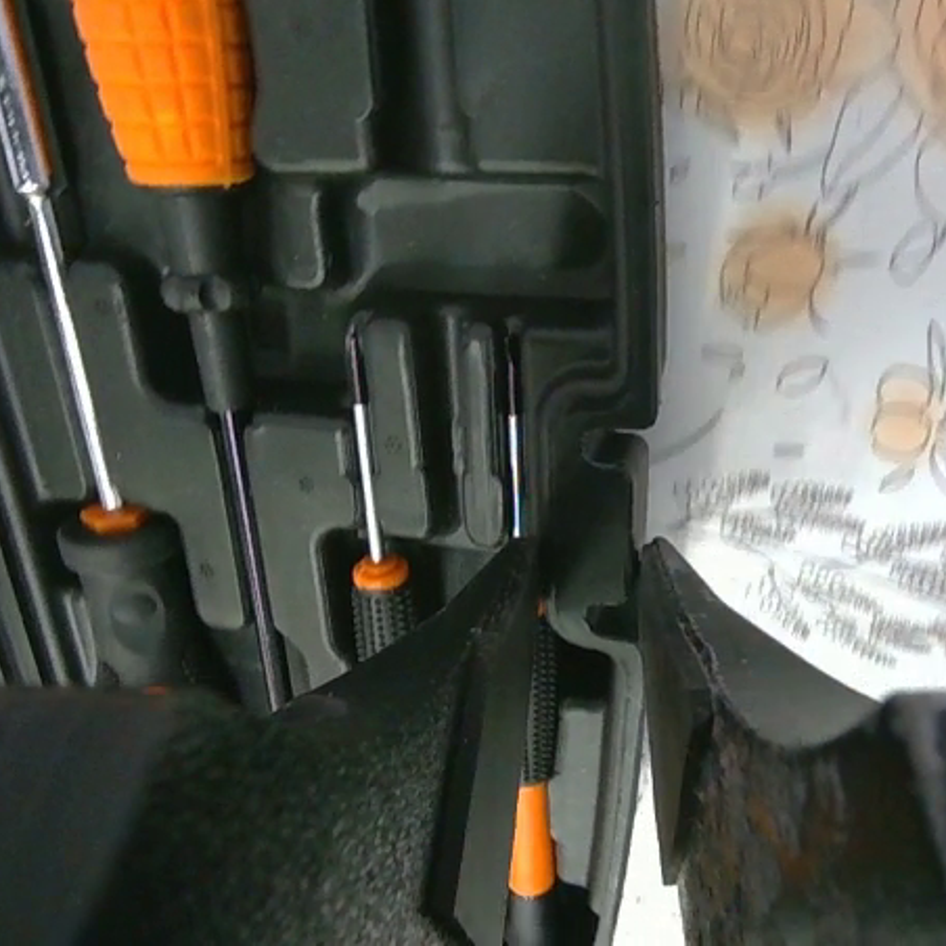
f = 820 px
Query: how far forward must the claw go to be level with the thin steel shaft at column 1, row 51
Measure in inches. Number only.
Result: 2.5
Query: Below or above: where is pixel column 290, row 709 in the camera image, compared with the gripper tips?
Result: below
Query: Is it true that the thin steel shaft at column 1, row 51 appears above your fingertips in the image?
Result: yes
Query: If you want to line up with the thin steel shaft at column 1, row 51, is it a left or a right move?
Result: left
